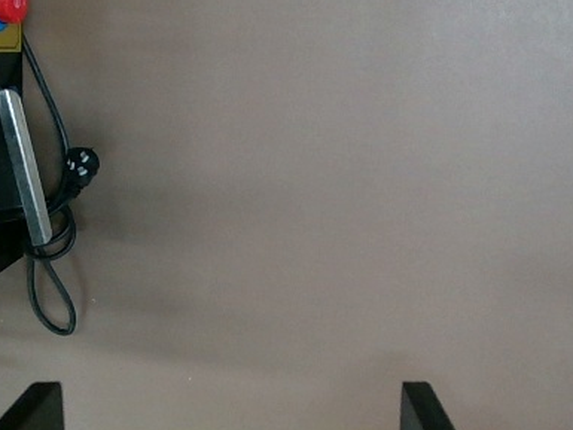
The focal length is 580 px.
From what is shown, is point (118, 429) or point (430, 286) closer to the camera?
point (430, 286)

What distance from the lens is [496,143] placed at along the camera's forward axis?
1.883 feet

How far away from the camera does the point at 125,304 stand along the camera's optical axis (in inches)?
25.71

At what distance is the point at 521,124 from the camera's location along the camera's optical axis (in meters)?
0.57

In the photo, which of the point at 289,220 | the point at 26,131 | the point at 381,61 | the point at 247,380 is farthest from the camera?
the point at 247,380

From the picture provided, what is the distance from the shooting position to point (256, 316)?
0.64 metres

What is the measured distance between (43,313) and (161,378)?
152 millimetres

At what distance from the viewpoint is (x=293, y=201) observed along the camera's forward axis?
23.82 inches

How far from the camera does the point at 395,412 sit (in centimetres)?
69.6

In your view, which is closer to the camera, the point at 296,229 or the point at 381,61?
the point at 381,61

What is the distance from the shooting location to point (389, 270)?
24.35 inches

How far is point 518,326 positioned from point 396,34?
0.34 m

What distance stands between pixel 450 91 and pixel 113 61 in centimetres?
33.8

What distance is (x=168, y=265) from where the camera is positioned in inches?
25.02

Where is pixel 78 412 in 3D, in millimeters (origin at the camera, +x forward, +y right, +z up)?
(716, -253, -240)

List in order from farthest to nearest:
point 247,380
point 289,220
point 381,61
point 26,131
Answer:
point 247,380 > point 289,220 > point 381,61 > point 26,131

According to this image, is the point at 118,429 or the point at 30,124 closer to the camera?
the point at 30,124

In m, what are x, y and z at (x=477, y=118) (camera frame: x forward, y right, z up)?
(0.569, 0.190, 0.097)

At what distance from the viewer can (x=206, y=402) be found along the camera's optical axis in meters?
0.68

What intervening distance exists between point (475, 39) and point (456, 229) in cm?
19.3

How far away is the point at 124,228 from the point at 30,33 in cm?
22.1

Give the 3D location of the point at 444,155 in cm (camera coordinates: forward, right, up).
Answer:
(58.1, 16.0, 6.1)

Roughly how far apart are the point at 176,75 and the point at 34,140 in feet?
0.55
